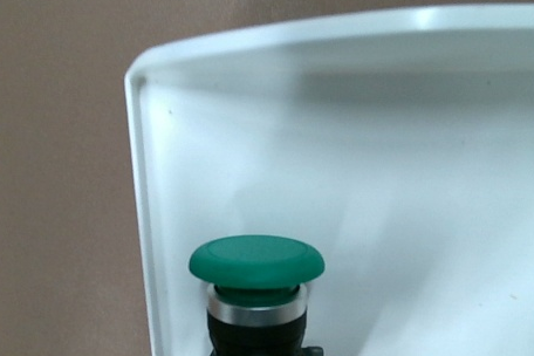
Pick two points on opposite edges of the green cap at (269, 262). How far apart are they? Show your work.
Actual size: about 3.8 cm
Edge pixels: (189, 262), (323, 262)
Size in pixels = 323 - 189 = 134 px
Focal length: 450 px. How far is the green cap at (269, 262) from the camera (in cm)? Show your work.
Distance from the camera = focal length * actual size / size in pixels = 450 * 3.8 / 134 = 12.8 cm
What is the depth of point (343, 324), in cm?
21.5
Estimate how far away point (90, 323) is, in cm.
25.2
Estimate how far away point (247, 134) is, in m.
0.199
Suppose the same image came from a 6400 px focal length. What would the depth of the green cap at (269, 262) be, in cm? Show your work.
Distance from the camera = focal length * actual size / size in pixels = 6400 * 3.8 / 134 = 181.5 cm
